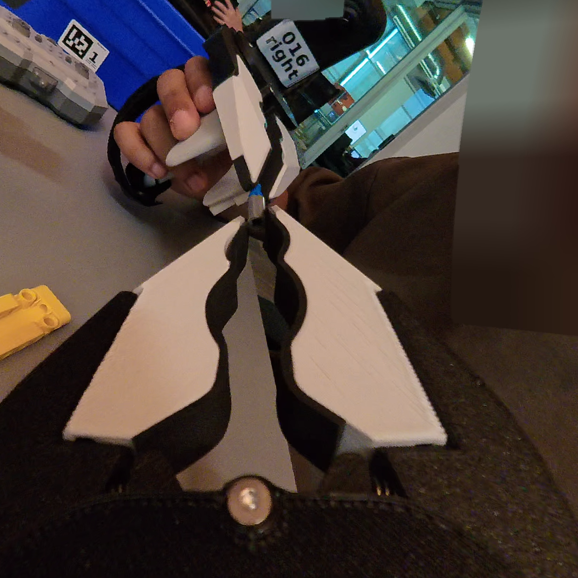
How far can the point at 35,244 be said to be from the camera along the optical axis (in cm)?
20.1

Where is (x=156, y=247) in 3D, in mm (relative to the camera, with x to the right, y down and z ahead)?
(-107, -35, 293)

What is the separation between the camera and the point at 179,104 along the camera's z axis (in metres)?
0.201

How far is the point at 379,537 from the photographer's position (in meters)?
0.053

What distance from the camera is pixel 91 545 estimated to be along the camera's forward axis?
0.048 m

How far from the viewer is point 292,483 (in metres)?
0.256

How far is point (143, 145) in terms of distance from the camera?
23.8 centimetres

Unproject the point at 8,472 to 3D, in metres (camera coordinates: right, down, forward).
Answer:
(-0.043, 0.028, 0.057)

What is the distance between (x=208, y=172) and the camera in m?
0.254

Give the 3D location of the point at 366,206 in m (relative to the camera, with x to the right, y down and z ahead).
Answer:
(0.082, -0.094, 0.426)

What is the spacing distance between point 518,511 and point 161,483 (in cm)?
5.2

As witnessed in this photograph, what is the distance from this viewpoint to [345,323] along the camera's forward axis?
8.9 centimetres

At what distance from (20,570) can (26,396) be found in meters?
0.031

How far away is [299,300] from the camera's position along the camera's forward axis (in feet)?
0.314
